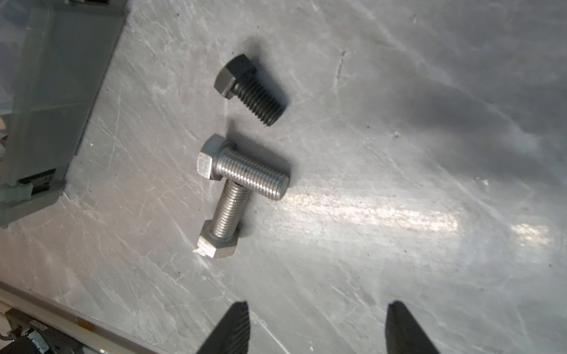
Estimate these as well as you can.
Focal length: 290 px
The spot at pixel (x=325, y=123) sits 147 mm from the camera.
Of the two, the spot at pixel (x=498, y=111) and the spot at pixel (x=315, y=64), the one nearest the camera is the spot at pixel (x=498, y=111).
The spot at pixel (x=141, y=76) lies at roughly 205 mm from the camera.
For the spot at pixel (x=63, y=97) versus the spot at pixel (x=442, y=71), closer to the camera is the spot at pixel (x=442, y=71).
The spot at pixel (x=59, y=78) is at a depth of 196 mm.
The distance separating the spot at pixel (x=315, y=64) and the spot at pixel (x=498, y=111) is roughly 82 mm.
The spot at pixel (x=59, y=78) and the spot at pixel (x=63, y=97) sit about 19 mm from each other.
